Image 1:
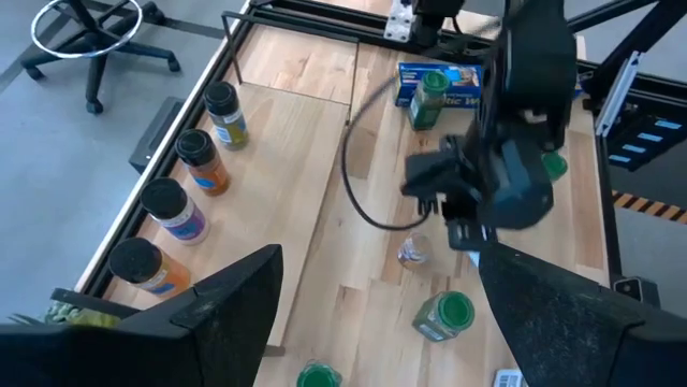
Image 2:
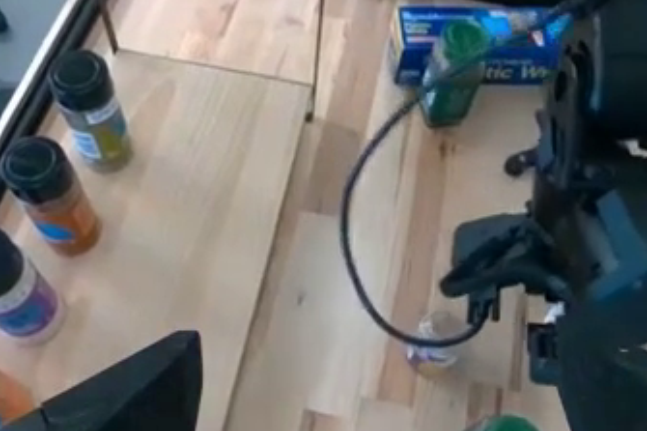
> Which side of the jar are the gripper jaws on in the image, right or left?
Right
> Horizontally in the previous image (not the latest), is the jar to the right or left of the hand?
Left
